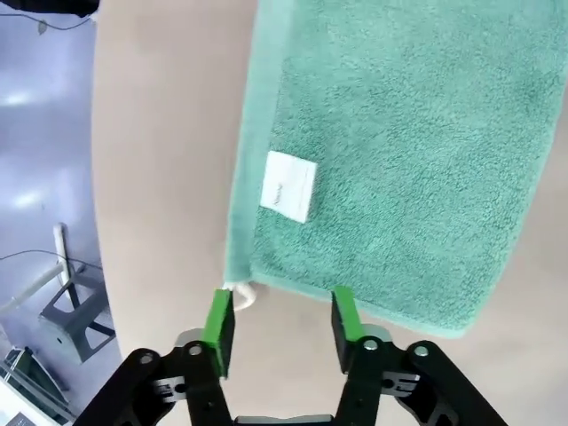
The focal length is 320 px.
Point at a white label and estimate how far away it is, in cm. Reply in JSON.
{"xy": [292, 185], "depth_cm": 17.3}
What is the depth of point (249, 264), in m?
0.198
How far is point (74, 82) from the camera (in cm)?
108.5
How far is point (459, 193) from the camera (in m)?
0.151
